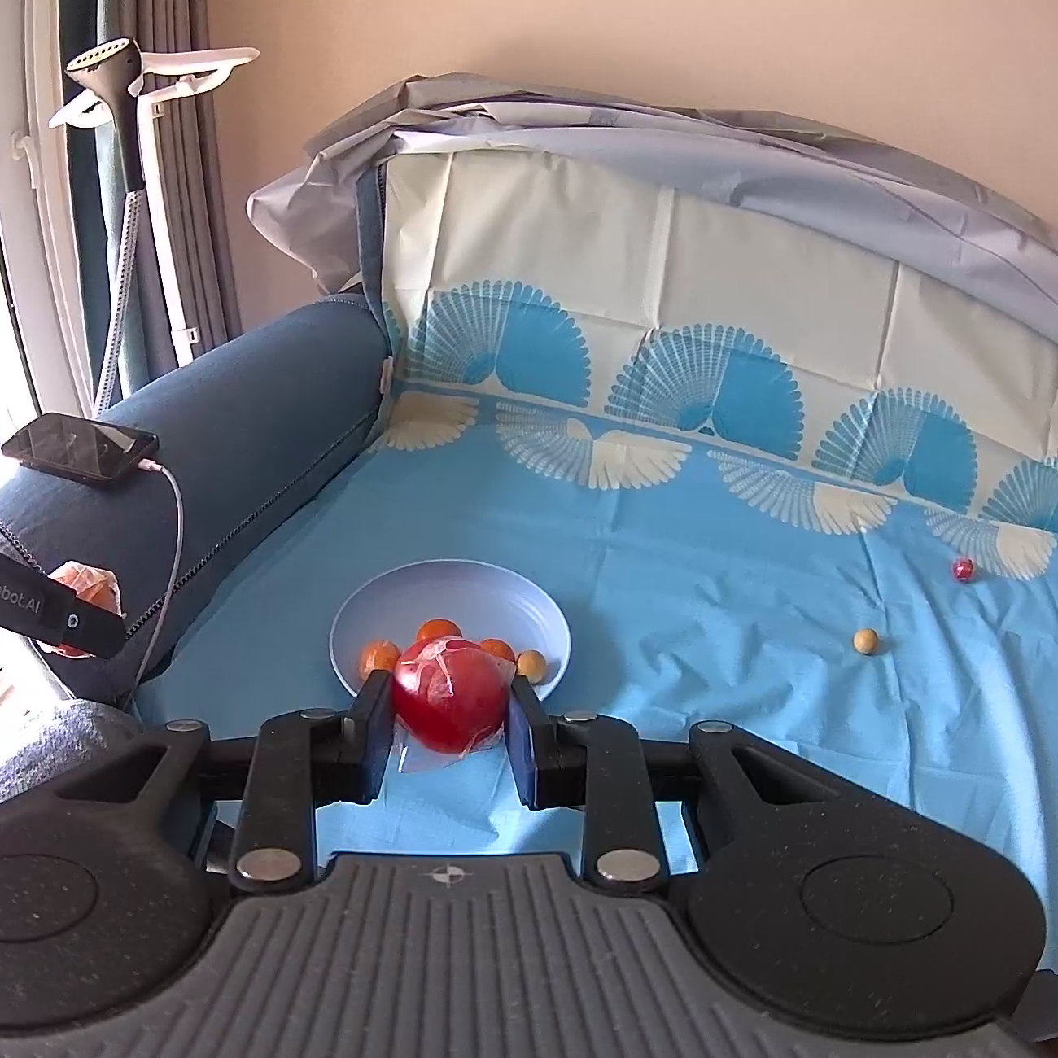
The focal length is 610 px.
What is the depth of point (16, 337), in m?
0.952
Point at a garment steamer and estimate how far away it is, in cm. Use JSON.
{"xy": [137, 119], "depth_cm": 65.5}
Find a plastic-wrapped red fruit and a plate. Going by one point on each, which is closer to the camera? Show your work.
Plastic-wrapped red fruit: at (448, 688), depth ≈ 12.6 cm
Plate: at (489, 601), depth ≈ 54.8 cm
Compare the depths: 12.6 < 54.8
Closer to the camera: plastic-wrapped red fruit
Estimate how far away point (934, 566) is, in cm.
56.2
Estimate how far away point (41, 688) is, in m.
0.430
